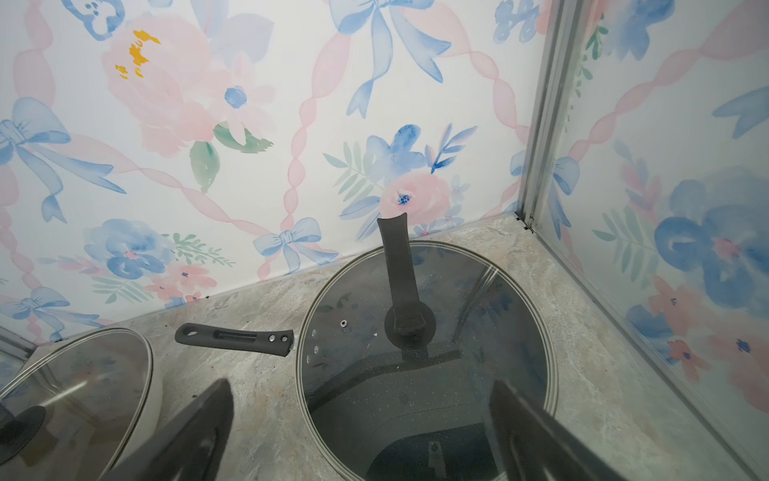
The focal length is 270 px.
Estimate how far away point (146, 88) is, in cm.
39.0
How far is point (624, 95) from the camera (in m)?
0.35
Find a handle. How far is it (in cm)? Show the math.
Position in the image: (193, 334)
Endpoints: (174, 335), (292, 343)
Span in pixels = √((292 − 174)² + (343 − 335)²) = 118 px
True span ≈ 17.0 cm
Depth = focal length × true span ÷ span in pixels = 270 × 17.0 ÷ 118 = 38.9 cm
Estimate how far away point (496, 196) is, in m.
0.59
